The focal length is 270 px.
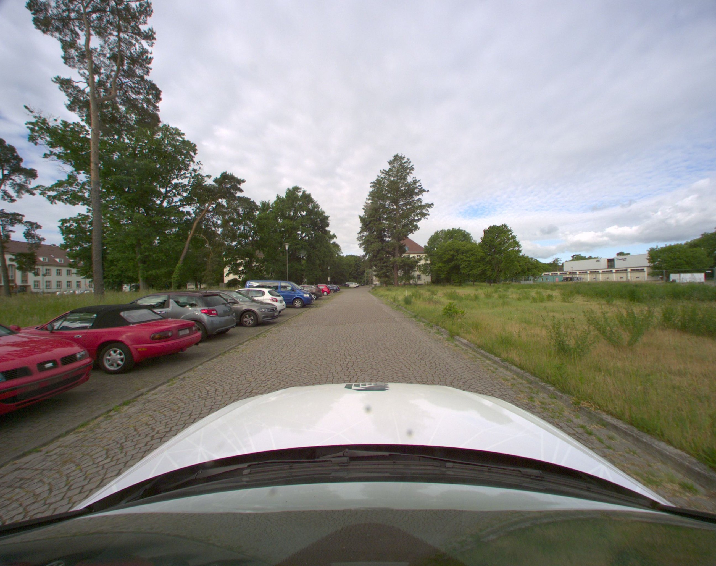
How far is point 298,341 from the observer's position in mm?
7354

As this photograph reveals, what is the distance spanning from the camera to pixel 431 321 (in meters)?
10.2

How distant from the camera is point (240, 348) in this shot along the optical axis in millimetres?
7132

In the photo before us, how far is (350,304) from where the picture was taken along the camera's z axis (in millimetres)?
19859

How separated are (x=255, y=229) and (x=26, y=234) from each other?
31.5 m

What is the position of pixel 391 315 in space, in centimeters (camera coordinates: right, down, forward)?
(134, 161, 1280)

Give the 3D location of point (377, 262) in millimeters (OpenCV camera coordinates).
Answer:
(3222, -4203, 59770)

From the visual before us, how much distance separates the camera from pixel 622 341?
5.84 m

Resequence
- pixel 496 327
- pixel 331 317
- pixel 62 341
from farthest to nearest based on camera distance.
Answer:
pixel 331 317, pixel 496 327, pixel 62 341

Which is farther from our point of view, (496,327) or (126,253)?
(126,253)

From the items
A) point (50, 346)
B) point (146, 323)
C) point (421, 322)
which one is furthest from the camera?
point (421, 322)

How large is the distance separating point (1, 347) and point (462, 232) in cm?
8431

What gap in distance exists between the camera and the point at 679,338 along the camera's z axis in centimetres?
581

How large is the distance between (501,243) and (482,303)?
128ft

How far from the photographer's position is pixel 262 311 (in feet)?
35.1

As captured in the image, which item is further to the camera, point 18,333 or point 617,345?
point 617,345

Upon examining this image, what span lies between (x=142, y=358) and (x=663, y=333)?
11.3m

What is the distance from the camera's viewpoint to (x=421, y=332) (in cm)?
850

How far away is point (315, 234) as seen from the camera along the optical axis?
224 ft

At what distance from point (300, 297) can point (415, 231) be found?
49448 millimetres

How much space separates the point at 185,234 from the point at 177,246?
3.72 metres

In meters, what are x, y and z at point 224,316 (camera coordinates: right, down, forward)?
(-4.26, 1.08, 8.24)

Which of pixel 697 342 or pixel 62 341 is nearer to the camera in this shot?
pixel 62 341
